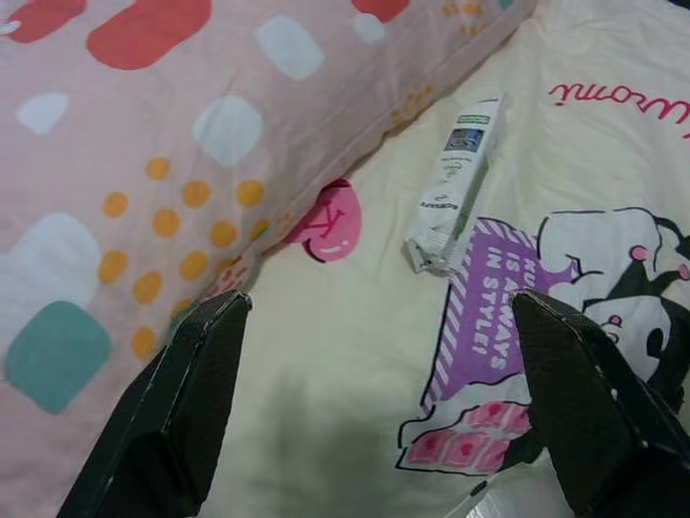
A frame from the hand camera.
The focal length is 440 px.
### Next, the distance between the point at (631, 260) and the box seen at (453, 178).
I get 13.8 cm.

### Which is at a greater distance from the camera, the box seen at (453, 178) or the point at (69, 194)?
The box seen at (453, 178) is further away.

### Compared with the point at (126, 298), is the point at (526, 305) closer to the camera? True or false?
True.

